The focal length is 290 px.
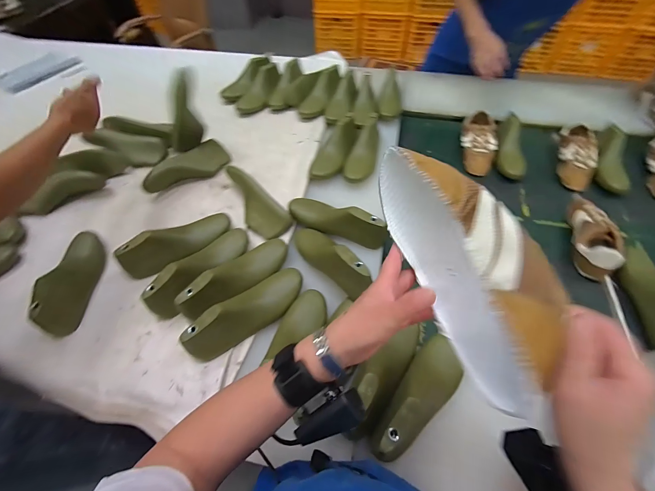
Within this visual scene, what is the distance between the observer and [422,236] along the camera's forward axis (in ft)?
0.989

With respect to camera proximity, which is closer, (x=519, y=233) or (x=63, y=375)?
(x=519, y=233)

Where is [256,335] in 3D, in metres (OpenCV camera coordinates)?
(-0.144, 0.180, 0.589)

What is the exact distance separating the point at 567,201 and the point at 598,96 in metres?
0.546

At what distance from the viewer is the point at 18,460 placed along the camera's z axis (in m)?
0.504

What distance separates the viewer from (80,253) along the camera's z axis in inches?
27.44

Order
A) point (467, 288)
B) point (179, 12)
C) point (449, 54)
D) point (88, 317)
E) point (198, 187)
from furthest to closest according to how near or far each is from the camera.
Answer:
1. point (179, 12)
2. point (449, 54)
3. point (198, 187)
4. point (88, 317)
5. point (467, 288)

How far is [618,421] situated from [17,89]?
1.837 m

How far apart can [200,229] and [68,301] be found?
1.002ft

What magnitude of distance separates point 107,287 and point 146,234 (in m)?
0.151

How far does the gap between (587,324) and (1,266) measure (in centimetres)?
113.0

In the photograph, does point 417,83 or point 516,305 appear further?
point 417,83

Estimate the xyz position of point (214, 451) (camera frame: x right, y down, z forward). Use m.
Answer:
(-0.106, 0.192, 0.275)

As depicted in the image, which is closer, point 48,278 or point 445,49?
point 48,278

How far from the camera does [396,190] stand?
321 millimetres

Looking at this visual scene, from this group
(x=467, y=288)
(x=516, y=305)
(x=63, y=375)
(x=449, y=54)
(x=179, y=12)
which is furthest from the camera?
(x=179, y=12)

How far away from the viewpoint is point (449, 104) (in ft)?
3.554

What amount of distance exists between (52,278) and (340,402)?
2.240 ft

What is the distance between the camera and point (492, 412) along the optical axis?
469mm

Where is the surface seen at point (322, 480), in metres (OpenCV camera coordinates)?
(-0.006, 0.224, 0.280)

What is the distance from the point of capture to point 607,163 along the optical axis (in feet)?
2.819

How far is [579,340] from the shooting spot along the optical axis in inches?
8.08

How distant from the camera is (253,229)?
74.5cm
